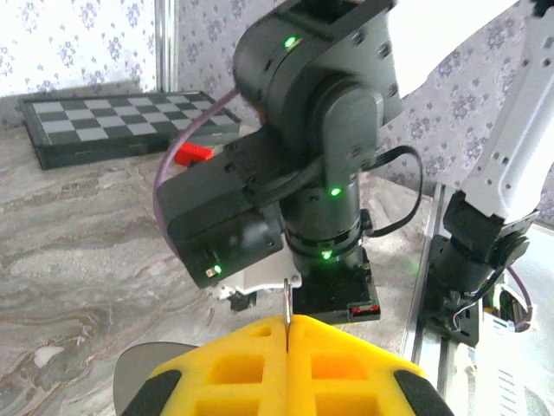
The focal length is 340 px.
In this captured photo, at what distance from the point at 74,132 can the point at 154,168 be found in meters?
0.132

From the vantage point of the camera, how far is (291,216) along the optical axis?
0.226 metres

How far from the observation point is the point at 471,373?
0.365 metres

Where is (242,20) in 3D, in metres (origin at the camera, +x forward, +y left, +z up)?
(0.764, 0.087, 0.426)

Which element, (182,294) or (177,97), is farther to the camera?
(177,97)

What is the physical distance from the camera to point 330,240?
9.23 inches

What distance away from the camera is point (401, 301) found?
0.432 metres

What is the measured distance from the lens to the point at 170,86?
916 mm

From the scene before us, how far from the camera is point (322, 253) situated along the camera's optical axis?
24.3 centimetres

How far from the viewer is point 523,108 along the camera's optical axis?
30.5 cm

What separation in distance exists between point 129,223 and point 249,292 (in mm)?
248

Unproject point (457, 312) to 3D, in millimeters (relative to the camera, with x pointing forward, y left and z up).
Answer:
(413, -216, -127)

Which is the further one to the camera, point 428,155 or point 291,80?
point 428,155

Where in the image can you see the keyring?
(286,299)

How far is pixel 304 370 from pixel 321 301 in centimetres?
20.6

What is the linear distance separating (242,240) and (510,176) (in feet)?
0.946

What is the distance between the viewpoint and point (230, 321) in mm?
362
